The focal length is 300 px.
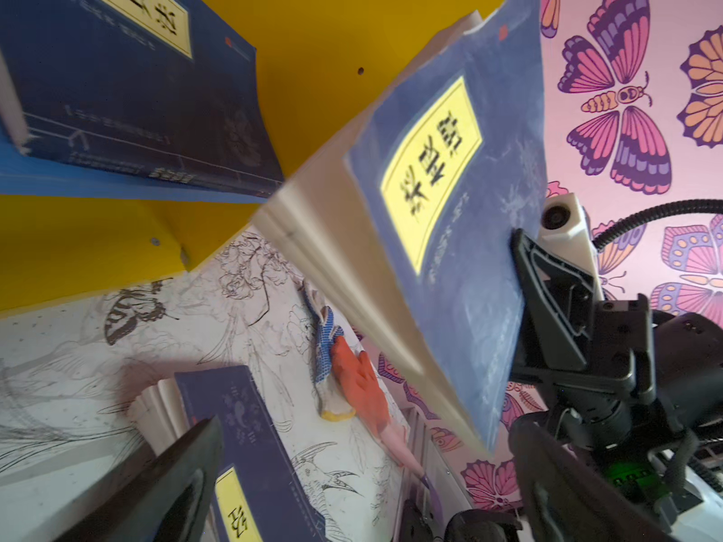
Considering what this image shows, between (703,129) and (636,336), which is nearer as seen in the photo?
(636,336)

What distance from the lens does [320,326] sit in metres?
0.502

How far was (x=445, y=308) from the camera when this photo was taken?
109mm

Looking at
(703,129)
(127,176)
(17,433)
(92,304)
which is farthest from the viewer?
(703,129)

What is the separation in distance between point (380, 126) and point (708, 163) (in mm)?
693

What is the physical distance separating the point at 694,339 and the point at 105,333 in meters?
0.447

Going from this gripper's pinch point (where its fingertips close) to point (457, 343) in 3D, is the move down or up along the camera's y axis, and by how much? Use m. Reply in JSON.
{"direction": "up", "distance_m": 0.024}

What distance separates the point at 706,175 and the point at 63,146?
0.782 metres

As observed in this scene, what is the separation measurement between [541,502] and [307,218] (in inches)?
3.74

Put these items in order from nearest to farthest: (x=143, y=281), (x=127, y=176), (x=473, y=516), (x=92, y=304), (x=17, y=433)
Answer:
1. (x=127, y=176)
2. (x=17, y=433)
3. (x=92, y=304)
4. (x=143, y=281)
5. (x=473, y=516)

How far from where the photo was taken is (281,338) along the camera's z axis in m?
0.430

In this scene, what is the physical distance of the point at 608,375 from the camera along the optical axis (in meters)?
0.165

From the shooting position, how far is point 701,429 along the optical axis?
8.60 inches

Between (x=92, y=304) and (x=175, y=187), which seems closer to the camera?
(x=175, y=187)

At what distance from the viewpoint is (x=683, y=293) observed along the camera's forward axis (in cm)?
51.7

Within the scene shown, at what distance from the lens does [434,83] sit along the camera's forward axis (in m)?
0.112

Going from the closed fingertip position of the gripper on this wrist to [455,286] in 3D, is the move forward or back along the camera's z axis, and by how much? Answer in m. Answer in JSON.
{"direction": "forward", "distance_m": 0.021}

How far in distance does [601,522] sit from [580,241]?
0.221 metres

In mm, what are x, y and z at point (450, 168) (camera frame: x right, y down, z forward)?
(36, -39, 121)

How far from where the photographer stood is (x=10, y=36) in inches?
4.68

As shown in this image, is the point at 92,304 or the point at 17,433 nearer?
the point at 17,433

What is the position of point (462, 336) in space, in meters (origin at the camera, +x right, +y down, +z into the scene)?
(0.039, 0.023, 0.116)

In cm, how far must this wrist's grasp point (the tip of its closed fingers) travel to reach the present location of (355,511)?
37.4

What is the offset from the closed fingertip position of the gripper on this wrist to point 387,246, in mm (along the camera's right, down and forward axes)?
(7, -56, -8)

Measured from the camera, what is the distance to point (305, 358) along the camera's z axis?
45.2 cm

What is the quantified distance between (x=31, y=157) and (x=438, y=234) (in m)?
0.171

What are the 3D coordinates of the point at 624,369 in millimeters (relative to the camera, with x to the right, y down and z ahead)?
(144, 50, 164)
